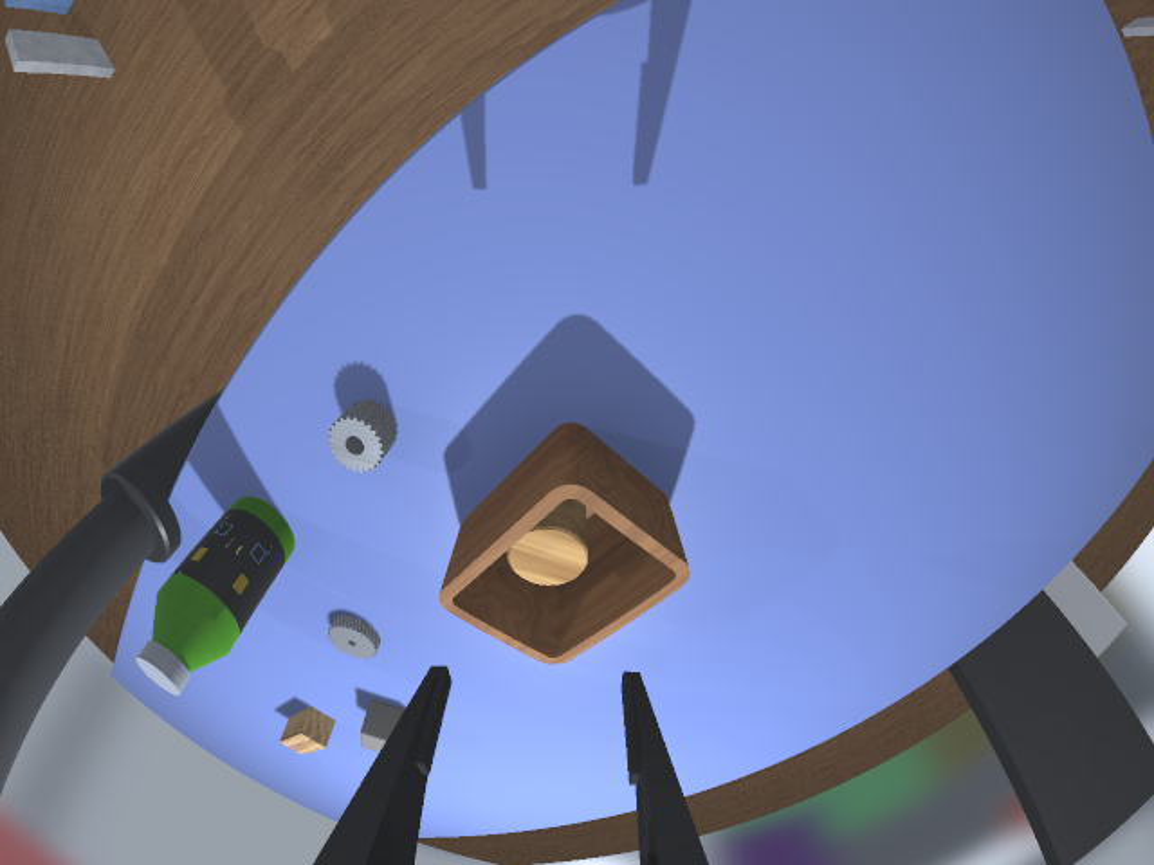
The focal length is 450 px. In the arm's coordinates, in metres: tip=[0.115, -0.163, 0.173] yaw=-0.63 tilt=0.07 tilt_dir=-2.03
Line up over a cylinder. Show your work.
Cylinder: at (554, 546)
Spot straight below the gripper: (550, 461)
Gap right in the picture ~ 0.004 m
Gap up in the picture ~ -0.018 m
Picture right, in the arm's axes = (cos(yaw), sin(yaw)) = (cos(-0.63), sin(-0.63)) = (0.808, -0.589)
Picture up, in the arm's axes = (-sin(yaw), cos(yaw)) = (0.589, 0.808)
Move = gap right * picture right + gap up * picture up = 0.004 * (0.808, -0.589) + (-0.018) * (0.589, 0.808) = (-0.007, -0.017) m
Goal = tip + move = (0.115, -0.163) + (-0.007, -0.017) = (0.108, -0.180) m
Distance to move = sqrt((-0.007)**2 + (-0.017)**2) = 0.018 m
Lined up before the move (within 0.02 m)? 0.018 < 0.02, so yes
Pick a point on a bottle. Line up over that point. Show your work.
Bottle: at (215, 591)
Spot straight below the gripper: (550, 461)
Gap right in the picture ~ -0.182 m
Gap up in the picture ~ -0.041 m
Picture right, in the arm's axes = (cos(yaw), sin(yaw)) = (cos(-0.63), sin(-0.63)) = (0.808, -0.589)
Picture up, in the arm's axes = (-sin(yaw), cos(yaw)) = (0.589, 0.808)
Move = gap right * picture right + gap up * picture up = -0.182 * (0.808, -0.589) + (-0.041) * (0.589, 0.808) = (-0.171, 0.074) m
Goal = tip + move = (0.115, -0.163) + (-0.171, 0.074) = (-0.056, -0.089) m
Distance to move = sqrt((-0.171)**2 + 0.074**2) = 0.186 m
Lined up before the move (within 0.02 m)? 0.186 >= 0.02, so no
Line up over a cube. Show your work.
Cube: at (379, 725)
Spot straight below the gripper: (550, 461)
Gap right in the picture ~ -0.167 m
Gap up in the picture ~ -0.270 m
Picture right, in the arm's axes = (cos(yaw), sin(yaw)) = (cos(-0.63), sin(-0.63)) = (0.808, -0.589)
Picture up, in the arm's axes = (-sin(yaw), cos(yaw)) = (0.589, 0.808)
Move = gap right * picture right + gap up * picture up = -0.167 * (0.808, -0.589) + (-0.270) * (0.589, 0.808) = (-0.294, -0.120) m
Goal = tip + move = (0.115, -0.163) + (-0.294, -0.120) = (-0.179, -0.283) m
Distance to move = sqrt((-0.294)**2 + (-0.120)**2) = 0.318 m
Lined up before the move (within 0.02 m)? 0.318 >= 0.02, so no
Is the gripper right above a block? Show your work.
Block: at (307, 730)
Spot straight below the gripper: (550, 461)
Gap right in the picture ~ -0.269 m
Gap up in the picture ~ -0.317 m
Picture right, in the arm's axes = (cos(yaw), sin(yaw)) = (cos(-0.63), sin(-0.63)) = (0.808, -0.589)
Picture up, in the arm's axes = (-sin(yaw), cos(yaw)) = (0.589, 0.808)
Move = gap right * picture right + gap up * picture up = -0.269 * (0.808, -0.589) + (-0.317) * (0.589, 0.808) = (-0.404, -0.098) m
Goal = tip + move = (0.115, -0.163) + (-0.404, -0.098) = (-0.289, -0.261) m
Distance to move = sqrt((-0.404)**2 + (-0.098)**2) = 0.416 m
Lined up (within 0.02 m)? 0.416 >= 0.02, so no
